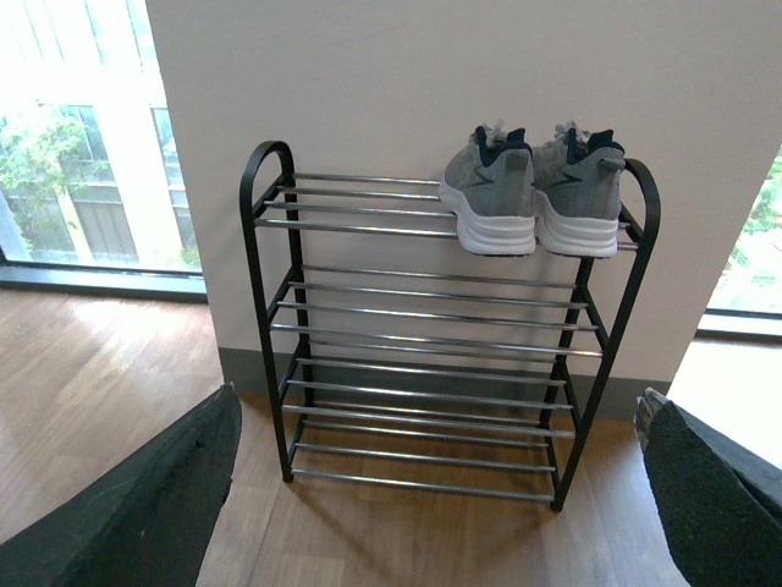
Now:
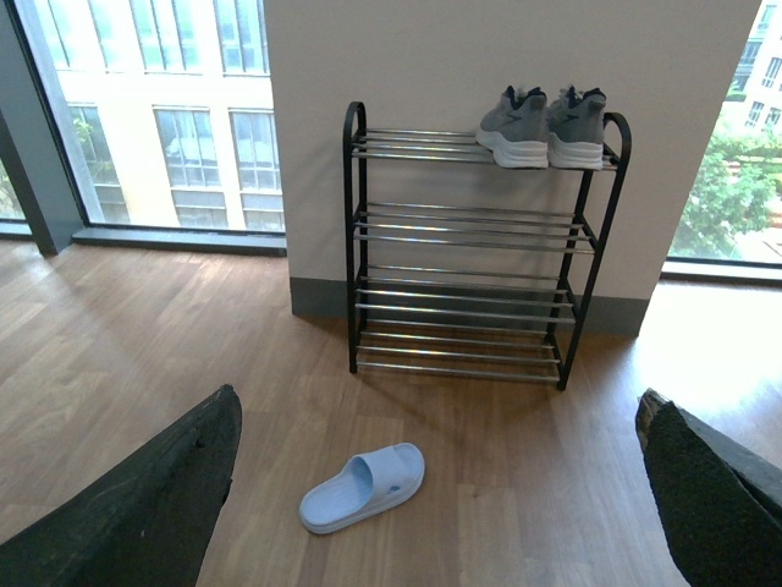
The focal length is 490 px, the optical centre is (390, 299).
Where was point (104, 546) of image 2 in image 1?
on the gripper
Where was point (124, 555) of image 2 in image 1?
on the gripper
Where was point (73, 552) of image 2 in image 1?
on the gripper
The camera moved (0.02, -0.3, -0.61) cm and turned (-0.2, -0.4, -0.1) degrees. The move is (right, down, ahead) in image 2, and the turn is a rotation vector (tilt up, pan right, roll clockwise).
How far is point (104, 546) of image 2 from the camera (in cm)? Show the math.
In image 1: it moves with the camera, so can't triangulate
Depth ≈ 6.0 cm
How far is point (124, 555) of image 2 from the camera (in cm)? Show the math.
In image 1: it moves with the camera, so can't triangulate
Depth ≈ 6.3 cm
